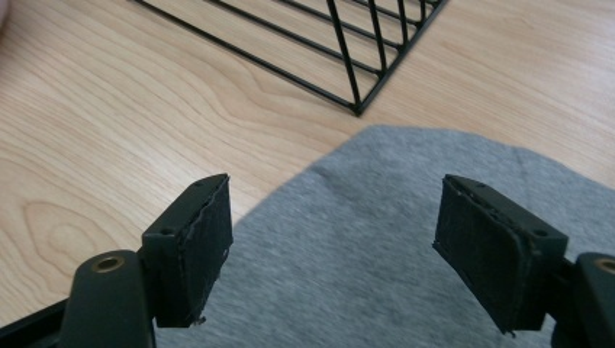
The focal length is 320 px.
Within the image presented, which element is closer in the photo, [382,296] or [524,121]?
[382,296]

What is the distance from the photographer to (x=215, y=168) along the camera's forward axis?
6.16 inches

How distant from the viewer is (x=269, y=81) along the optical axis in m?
0.188

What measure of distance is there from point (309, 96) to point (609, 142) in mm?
171

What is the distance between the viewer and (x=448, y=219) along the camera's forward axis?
0.094 meters

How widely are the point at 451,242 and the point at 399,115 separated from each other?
0.337 feet

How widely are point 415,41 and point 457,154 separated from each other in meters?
0.102

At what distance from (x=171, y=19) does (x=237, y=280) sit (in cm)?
18.4

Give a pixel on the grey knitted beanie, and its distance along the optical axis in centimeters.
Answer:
[348, 276], 12.8 centimeters

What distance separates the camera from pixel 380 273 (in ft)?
0.424

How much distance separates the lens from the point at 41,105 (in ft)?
0.565

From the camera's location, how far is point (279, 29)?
210mm

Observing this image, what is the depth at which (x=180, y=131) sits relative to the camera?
0.167 metres

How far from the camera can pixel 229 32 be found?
0.210 m

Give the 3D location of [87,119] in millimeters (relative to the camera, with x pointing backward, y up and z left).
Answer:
(-169, 29, 118)

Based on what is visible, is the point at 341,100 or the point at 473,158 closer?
the point at 473,158

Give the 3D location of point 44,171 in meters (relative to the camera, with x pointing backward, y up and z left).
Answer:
(-0.151, 0.001, 0.127)

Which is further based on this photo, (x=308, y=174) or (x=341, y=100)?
(x=341, y=100)
